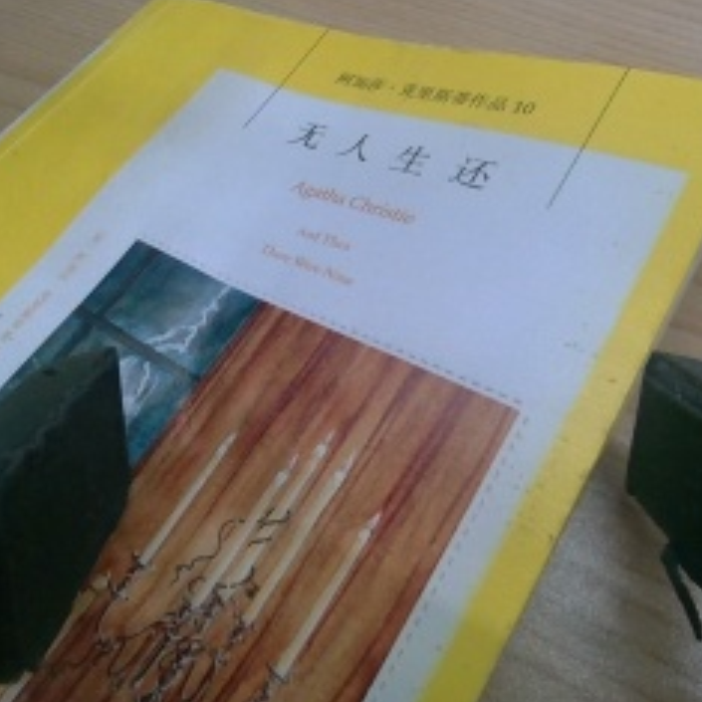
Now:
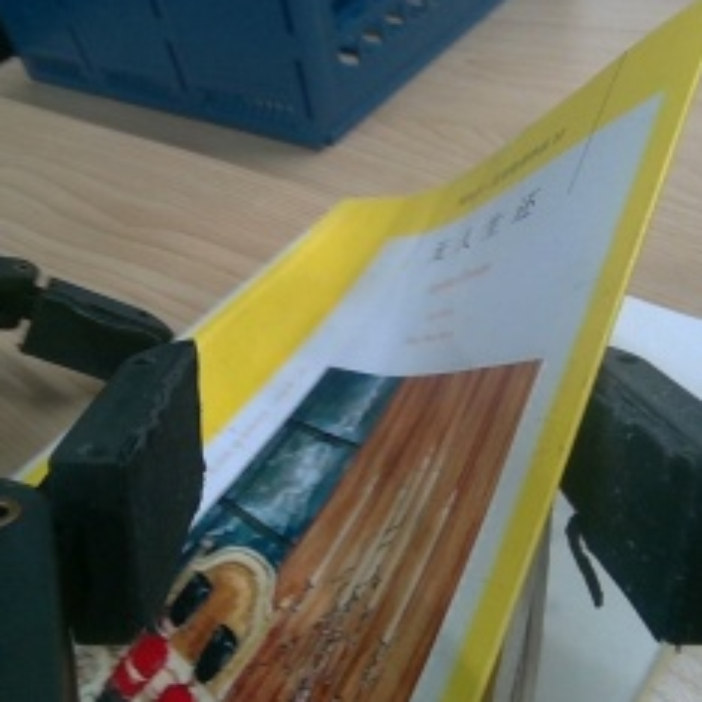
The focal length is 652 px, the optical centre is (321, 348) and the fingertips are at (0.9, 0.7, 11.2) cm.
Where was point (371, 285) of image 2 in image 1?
[197, 131]
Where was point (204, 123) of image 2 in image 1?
out of view
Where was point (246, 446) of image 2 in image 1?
[19, 340]
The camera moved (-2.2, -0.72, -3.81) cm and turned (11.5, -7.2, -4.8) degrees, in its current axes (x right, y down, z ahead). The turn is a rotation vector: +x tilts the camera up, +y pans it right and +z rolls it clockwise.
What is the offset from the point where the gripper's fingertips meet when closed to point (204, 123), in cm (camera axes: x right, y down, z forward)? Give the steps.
Match in image 1: out of view, so can't triangulate
Depth by eye ≈ 32.6 cm
Right of the camera = (x - centre x) * depth / focal length = (204 - 321) * 32.6 / 652 = -5.9 cm
Down from the camera = (y - centre y) * depth / focal length = (123 - 348) * 32.6 / 652 = -11.2 cm
Offset = (right, down, depth) - fingertips = (-5.9, -11.2, 32.6) - (0.9, 0.7, 11.2) = (-6.8, -11.9, 21.4) cm
If I closed now, would that point be between the fingertips? no
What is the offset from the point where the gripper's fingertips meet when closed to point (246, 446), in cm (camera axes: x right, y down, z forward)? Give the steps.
Match in image 1: (19, 340)
Lens distortion: small
Without the rotation = (19, 340) rotated by (-11.5, 7.2, 4.8) degrees = (107, 448)
Shift in x = 107 - 246 = -139 px
Pixels from centre = 107 - 321 = -214 px
Depth = (focal length * move right - pixels from centre * move ahead) / shift = (652 * (-2.2) - (-214) * (-3.81)) / (-139) = (-1434.4 - 815.34) / (-139) = -2249.74 / (-139) = 16.2 cm
Right of the camera = (x - centre x) * depth / focal length = (246 - 321) * 16.2 / 652 = -1.9 cm
Down from the camera = (y - centre y) * depth / focal length = (446 - 348) * 16.2 / 652 = 2.4 cm
Offset = (right, down, depth) - fingertips = (-1.9, 2.4, 16.2) - (0.9, 0.7, 11.2) = (-2.8, 1.7, 5.0) cm
If I closed now, would that point be between the fingertips? no
